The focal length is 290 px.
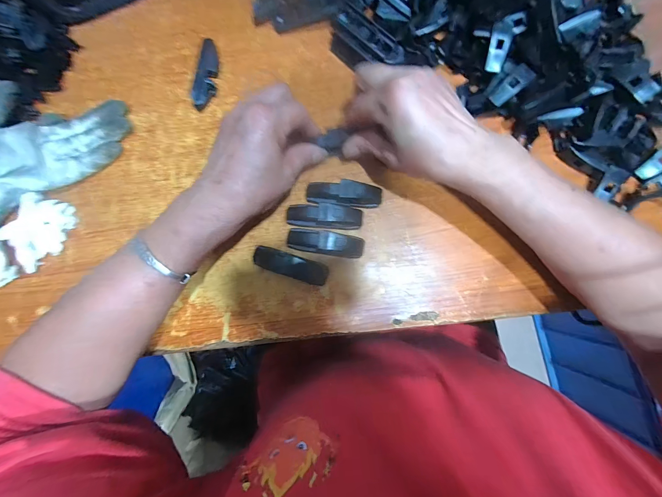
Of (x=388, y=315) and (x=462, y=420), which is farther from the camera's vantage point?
(x=388, y=315)

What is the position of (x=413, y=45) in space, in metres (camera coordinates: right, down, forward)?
(0.082, -0.202, 0.286)

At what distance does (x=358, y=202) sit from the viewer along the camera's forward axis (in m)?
0.274

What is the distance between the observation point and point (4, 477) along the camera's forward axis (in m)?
0.154

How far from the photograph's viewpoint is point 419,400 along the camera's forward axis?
0.717 ft

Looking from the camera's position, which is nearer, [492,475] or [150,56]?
[492,475]

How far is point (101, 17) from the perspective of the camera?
0.325 metres

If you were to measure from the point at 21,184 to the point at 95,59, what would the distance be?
15.9 centimetres

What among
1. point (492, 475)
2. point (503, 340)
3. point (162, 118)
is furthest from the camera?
point (503, 340)

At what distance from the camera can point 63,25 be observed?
1.051 feet

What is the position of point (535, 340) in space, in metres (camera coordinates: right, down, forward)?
(0.593, 0.266, 0.830)

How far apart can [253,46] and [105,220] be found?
0.245m

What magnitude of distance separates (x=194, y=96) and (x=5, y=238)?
0.743 feet

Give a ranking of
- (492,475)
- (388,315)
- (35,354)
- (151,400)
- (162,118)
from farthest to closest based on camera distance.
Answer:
(151,400), (162,118), (388,315), (35,354), (492,475)

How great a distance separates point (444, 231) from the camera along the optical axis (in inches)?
11.04

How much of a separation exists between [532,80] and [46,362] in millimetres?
443

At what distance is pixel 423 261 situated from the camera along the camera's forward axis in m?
0.278

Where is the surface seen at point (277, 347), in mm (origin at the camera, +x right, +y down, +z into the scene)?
(-78, 145, 419)

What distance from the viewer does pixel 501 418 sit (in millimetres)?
192

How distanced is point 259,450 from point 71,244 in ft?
0.912

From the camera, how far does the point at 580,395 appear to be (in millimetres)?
757

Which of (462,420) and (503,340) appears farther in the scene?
(503,340)

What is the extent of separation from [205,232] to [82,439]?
5.97 inches
